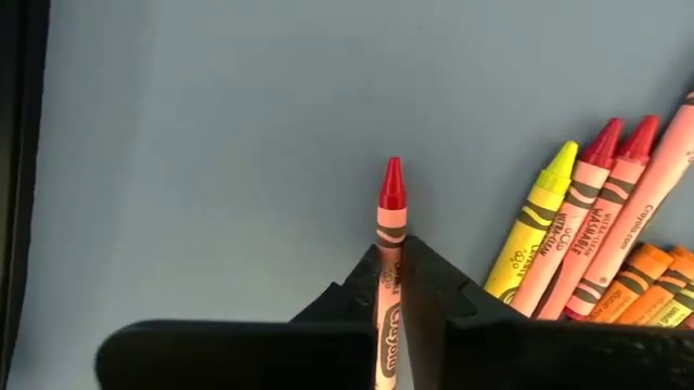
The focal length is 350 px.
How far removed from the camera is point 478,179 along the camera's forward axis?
105 millimetres

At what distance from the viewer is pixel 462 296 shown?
6.9 cm

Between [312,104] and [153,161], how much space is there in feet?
0.175

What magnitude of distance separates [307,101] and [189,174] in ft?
0.145

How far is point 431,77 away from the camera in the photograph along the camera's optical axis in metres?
0.097

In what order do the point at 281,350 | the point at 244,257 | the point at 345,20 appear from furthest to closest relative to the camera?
the point at 244,257, the point at 345,20, the point at 281,350

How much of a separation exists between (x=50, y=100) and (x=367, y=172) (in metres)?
0.097

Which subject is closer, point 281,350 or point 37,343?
point 281,350

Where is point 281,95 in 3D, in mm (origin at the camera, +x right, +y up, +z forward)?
(-20, 29, 100)

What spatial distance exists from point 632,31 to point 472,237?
69mm

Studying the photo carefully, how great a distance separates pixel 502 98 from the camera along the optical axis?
3.83 inches

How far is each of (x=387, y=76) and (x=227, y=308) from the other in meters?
0.094

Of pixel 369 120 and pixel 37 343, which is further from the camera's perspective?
pixel 37 343

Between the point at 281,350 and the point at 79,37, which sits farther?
the point at 79,37

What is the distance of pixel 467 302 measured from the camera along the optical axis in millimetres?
67

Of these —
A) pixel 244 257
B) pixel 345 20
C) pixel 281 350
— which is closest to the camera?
pixel 281 350

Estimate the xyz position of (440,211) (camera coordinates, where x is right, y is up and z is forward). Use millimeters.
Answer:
(28, -4, 108)

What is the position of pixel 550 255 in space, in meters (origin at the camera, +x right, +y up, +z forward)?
(0.058, -0.017, 0.102)

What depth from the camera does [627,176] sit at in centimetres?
9.6

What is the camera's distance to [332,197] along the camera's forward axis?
0.109 metres

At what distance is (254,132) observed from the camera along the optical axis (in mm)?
104

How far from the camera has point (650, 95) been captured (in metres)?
0.095

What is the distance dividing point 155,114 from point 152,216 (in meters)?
0.033
